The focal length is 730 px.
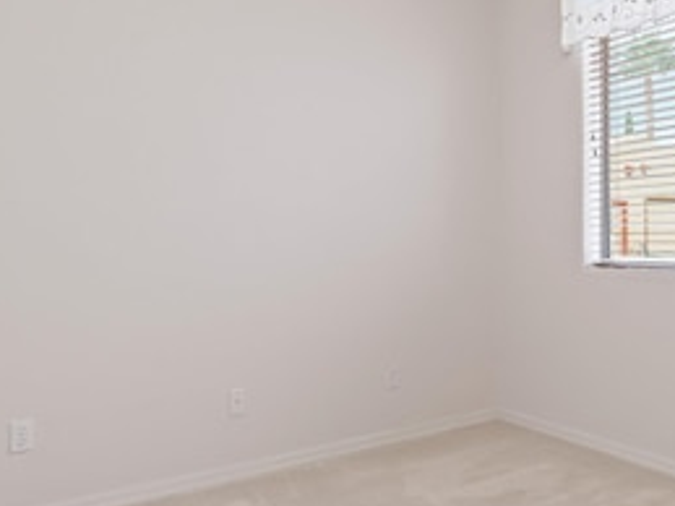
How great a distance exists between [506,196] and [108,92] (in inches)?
78.5

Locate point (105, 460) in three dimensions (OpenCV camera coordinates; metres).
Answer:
(-0.82, 0.77, 3.01)

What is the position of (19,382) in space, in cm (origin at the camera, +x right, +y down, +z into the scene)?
(-107, 44, 288)

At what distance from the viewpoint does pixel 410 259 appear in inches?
144

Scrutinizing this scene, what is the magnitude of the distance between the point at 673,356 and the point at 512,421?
1144 mm

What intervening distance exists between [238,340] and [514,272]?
1.46 meters

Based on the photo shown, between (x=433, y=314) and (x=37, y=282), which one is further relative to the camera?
(x=433, y=314)

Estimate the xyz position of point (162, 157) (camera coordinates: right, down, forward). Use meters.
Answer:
(-0.65, -0.39, 3.06)

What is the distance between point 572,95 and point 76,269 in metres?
2.27

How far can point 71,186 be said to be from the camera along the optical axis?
9.59 feet

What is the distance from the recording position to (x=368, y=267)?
3.54 m

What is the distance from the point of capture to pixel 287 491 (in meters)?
3.04

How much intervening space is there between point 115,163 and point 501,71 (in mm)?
2013

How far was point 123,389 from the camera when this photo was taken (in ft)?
9.99

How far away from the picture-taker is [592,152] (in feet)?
10.9

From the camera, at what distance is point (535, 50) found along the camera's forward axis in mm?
3572

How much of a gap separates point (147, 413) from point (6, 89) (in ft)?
4.26

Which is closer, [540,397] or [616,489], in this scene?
[616,489]

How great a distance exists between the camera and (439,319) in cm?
375

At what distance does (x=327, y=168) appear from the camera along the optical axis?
11.2 ft

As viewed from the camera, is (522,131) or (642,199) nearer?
(642,199)
